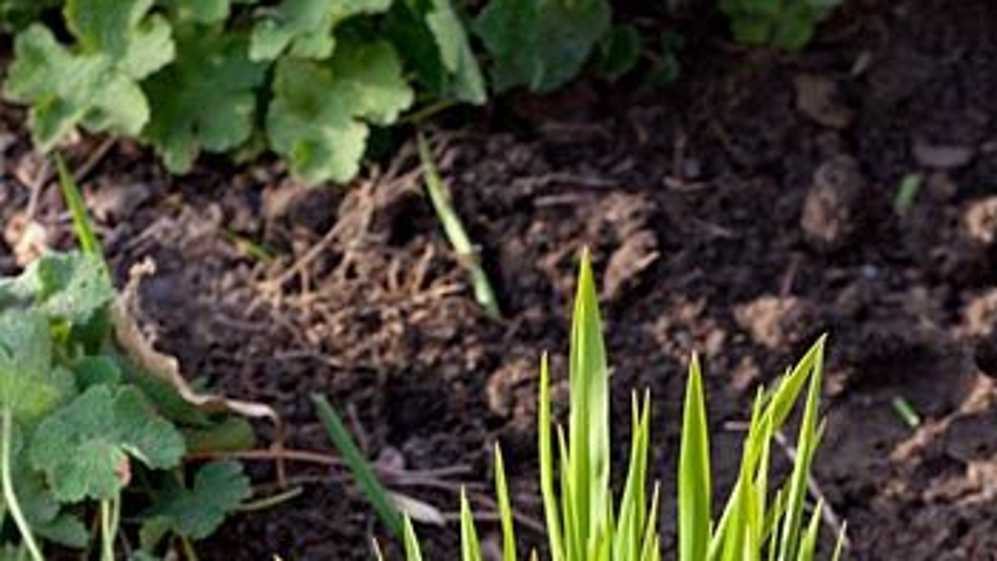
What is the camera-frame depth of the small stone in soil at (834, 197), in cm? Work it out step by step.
Edges: (844, 154), (820, 253)
Real span parallel to the image plane ≈ 3.0 cm
Span in pixels = √((844 − 820)² + (253 − 154)²) = 102 px
Focal length ≈ 6570 px
Distance = focal length × real span ÷ span in pixels = 6570 × 3.0 ÷ 102 = 193.2 cm
